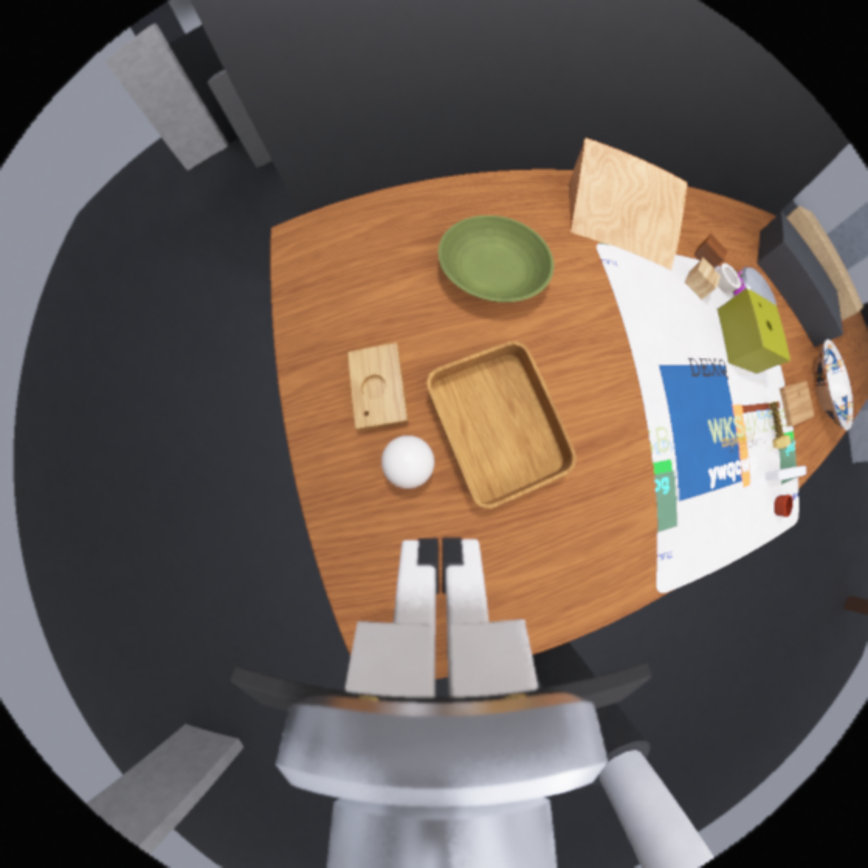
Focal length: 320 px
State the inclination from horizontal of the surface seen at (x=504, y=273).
0 deg

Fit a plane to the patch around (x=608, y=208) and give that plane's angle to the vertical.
51 deg

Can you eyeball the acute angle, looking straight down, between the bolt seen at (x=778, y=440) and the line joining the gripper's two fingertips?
80 deg

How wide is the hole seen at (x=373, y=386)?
2.2 cm

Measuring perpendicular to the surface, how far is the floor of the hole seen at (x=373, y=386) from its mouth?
0.7 cm

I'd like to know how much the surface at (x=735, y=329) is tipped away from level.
90 deg

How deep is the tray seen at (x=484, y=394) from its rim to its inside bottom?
2.3 cm

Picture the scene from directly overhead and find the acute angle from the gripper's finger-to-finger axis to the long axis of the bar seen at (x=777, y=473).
1 deg

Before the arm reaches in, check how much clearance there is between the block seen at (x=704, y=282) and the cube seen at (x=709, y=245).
4.1 cm

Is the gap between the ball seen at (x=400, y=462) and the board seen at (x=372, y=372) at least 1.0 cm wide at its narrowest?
yes

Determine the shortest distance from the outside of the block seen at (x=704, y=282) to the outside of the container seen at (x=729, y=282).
3.0 cm

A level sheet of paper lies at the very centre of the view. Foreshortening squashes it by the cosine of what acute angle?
8 deg

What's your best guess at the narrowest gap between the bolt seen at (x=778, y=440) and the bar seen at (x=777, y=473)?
2.8 cm

